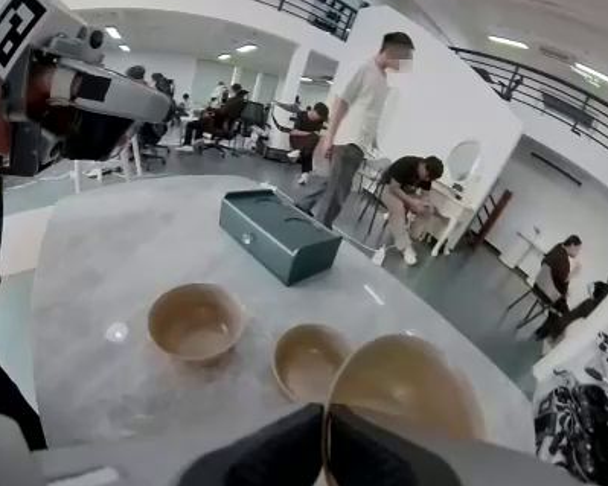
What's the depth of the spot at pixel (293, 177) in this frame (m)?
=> About 4.04 m from the camera.
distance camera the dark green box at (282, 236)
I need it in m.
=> 0.43 m, roughly.
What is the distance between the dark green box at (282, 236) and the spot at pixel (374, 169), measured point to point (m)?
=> Straight line: 4.05 m.
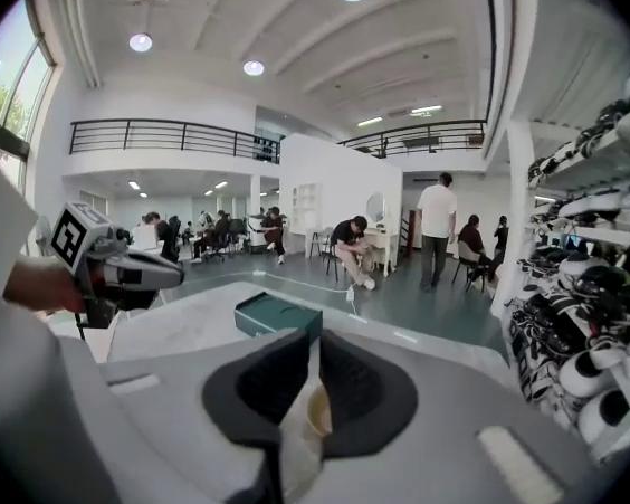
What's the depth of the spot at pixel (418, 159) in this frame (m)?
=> About 3.78 m from the camera.
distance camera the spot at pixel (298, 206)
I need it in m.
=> 4.82 m, roughly.
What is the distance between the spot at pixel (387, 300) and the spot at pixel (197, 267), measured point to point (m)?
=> Straight line: 3.89 m.
